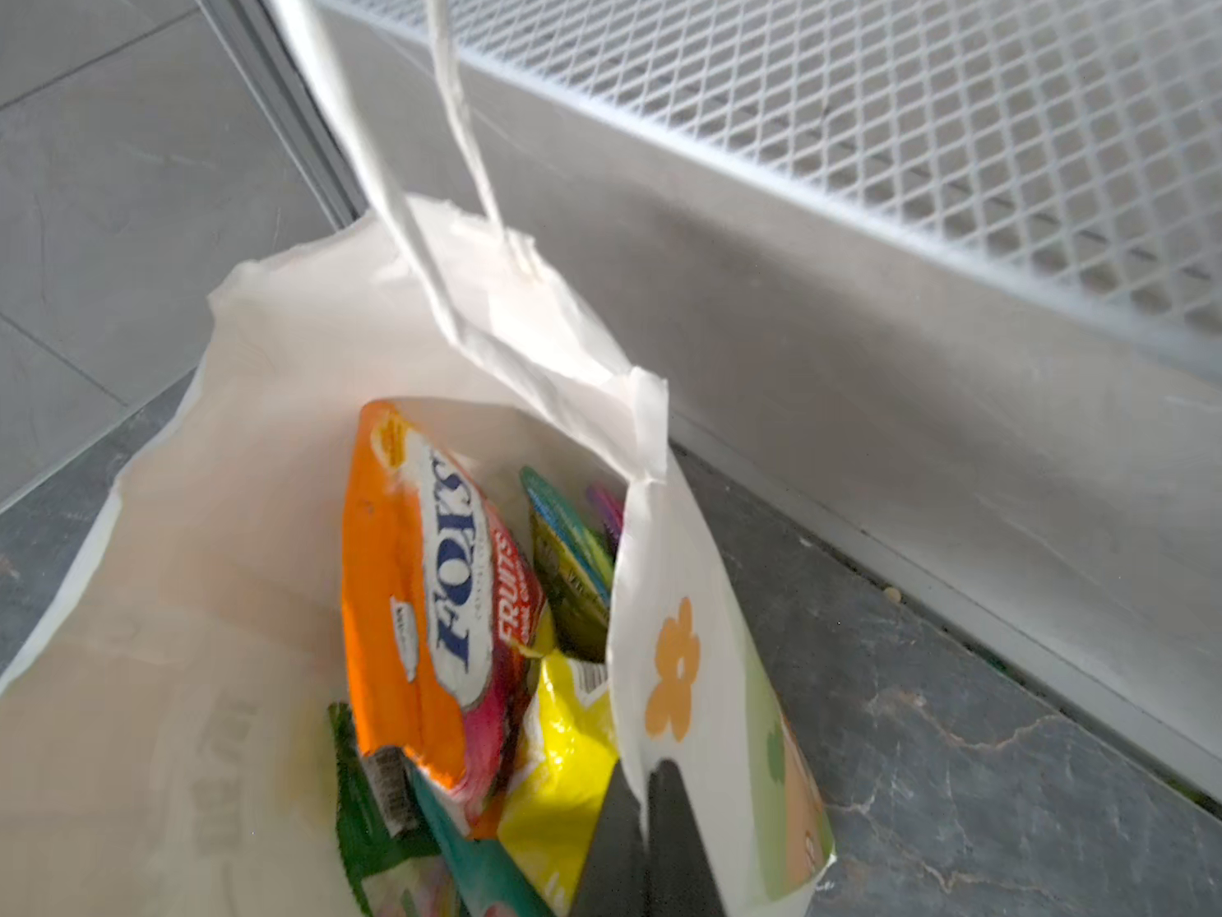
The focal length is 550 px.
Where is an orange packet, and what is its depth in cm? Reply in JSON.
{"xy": [446, 605], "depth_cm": 16.8}
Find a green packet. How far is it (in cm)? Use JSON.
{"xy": [561, 540], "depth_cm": 19.6}
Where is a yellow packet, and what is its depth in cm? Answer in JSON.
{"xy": [566, 757], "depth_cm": 16.8}
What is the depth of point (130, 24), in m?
0.428
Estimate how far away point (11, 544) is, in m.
0.424
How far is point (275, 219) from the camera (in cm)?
56.7
